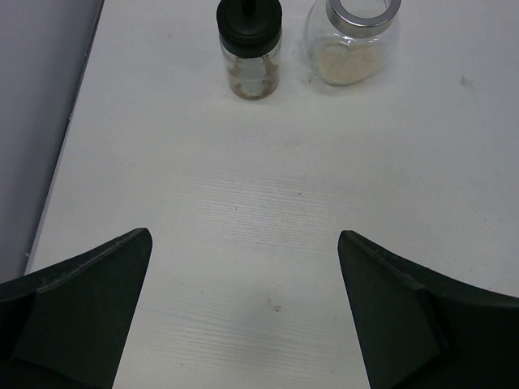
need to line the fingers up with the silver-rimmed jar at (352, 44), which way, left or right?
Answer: Right
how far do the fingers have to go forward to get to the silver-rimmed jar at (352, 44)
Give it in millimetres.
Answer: Approx. 237 millimetres
